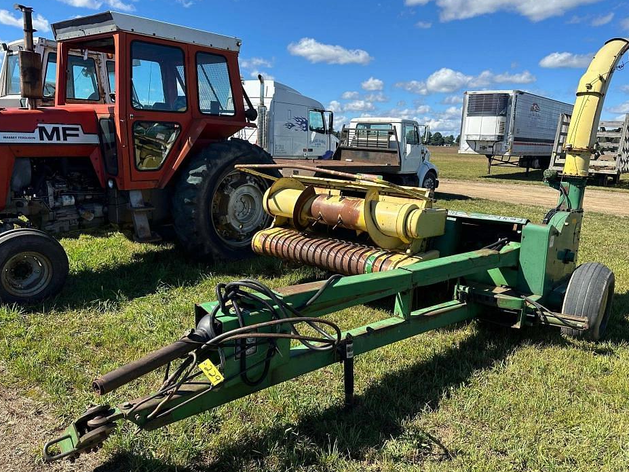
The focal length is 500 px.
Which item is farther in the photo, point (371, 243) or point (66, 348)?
point (371, 243)

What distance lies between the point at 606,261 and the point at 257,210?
4.66 metres

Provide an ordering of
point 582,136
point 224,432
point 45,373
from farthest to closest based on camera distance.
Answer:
point 582,136, point 45,373, point 224,432

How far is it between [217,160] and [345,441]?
3735mm

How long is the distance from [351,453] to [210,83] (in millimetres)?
4674

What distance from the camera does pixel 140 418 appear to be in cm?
213

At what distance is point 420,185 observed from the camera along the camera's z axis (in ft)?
43.1

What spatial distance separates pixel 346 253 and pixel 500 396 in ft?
5.49

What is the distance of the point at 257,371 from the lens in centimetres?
246

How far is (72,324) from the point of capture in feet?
13.5

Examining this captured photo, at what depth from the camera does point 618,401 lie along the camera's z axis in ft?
10.1

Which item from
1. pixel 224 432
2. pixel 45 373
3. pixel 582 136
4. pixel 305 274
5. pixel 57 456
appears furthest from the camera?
pixel 305 274

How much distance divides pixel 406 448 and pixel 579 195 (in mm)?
3025

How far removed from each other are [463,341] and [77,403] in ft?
8.93

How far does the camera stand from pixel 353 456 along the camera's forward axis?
8.33 ft

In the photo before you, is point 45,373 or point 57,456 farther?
point 45,373

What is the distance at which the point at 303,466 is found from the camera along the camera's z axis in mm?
2442

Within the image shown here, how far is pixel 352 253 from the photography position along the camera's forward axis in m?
4.19

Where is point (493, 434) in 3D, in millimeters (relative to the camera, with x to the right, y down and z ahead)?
(981, 1088, 2712)

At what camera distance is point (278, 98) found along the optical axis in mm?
13008

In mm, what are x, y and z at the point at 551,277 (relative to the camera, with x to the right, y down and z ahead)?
(1907, 333, 3991)

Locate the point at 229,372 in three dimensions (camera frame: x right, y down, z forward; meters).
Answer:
(-0.39, 0.63, 2.31)

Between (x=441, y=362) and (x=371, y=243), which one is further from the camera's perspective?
(x=371, y=243)
